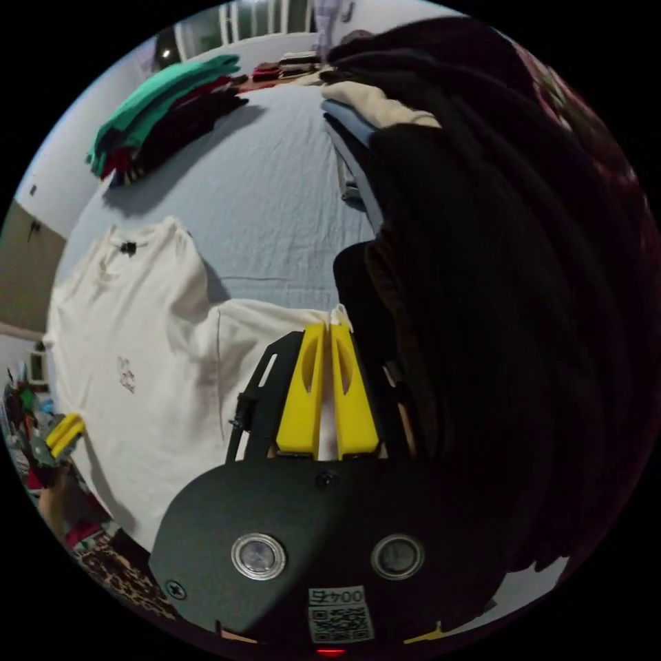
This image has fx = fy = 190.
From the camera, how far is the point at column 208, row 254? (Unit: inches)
8
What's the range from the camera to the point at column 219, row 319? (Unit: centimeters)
17
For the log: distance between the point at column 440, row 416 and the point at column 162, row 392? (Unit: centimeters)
27
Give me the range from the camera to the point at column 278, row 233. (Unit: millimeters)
201
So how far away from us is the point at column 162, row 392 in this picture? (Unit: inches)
7
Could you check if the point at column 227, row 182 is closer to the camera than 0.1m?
No.
